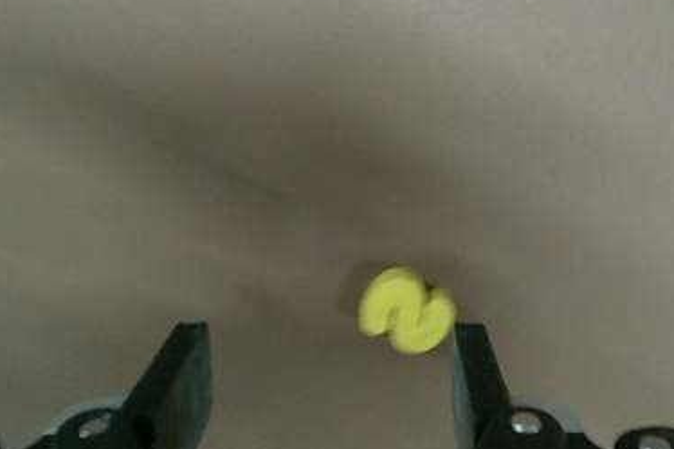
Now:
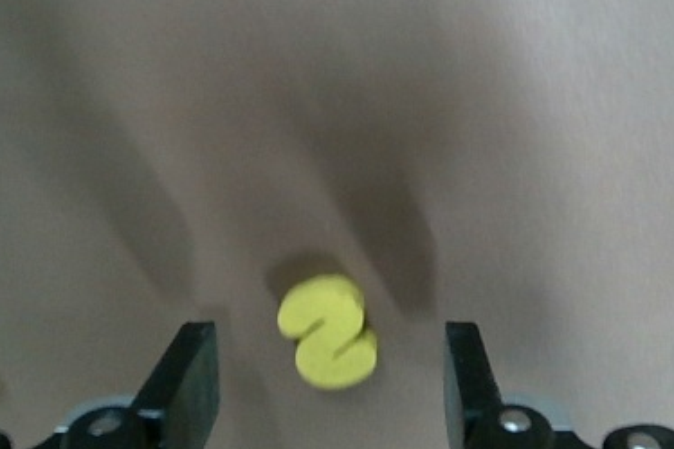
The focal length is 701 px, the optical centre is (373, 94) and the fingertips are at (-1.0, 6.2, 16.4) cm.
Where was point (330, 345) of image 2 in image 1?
[410, 326]
